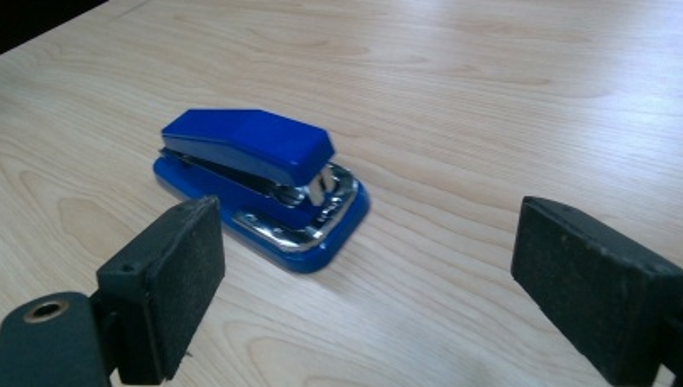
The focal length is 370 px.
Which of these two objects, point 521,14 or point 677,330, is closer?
point 677,330

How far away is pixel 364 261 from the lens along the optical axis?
0.170 m

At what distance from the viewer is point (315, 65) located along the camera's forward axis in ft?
0.967

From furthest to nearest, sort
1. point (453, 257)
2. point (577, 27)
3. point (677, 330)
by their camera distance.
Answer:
1. point (577, 27)
2. point (453, 257)
3. point (677, 330)

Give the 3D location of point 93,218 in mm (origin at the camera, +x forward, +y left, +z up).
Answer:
(218, 149, -15)

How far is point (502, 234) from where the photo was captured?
0.168 meters

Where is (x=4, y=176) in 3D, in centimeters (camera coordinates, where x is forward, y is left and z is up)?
(26.2, 24.4, 1.2)

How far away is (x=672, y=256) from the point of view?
0.489ft

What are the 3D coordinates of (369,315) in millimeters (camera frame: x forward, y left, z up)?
(153, -12, -51)

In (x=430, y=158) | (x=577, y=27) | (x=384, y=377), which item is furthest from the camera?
(x=577, y=27)

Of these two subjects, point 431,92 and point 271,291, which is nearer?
point 271,291

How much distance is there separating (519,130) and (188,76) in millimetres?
265

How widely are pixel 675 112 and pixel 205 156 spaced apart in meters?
0.252

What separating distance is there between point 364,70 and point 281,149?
15.8 centimetres

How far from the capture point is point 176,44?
36.6 cm

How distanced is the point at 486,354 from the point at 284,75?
0.788 feet

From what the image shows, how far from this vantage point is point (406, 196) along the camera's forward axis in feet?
0.628

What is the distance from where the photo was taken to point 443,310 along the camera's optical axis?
149mm

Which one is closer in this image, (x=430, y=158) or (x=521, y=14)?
(x=430, y=158)

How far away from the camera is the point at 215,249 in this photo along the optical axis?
92 mm

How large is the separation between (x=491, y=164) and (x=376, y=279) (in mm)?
90

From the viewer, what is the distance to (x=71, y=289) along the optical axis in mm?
186

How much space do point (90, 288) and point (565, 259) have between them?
0.208m
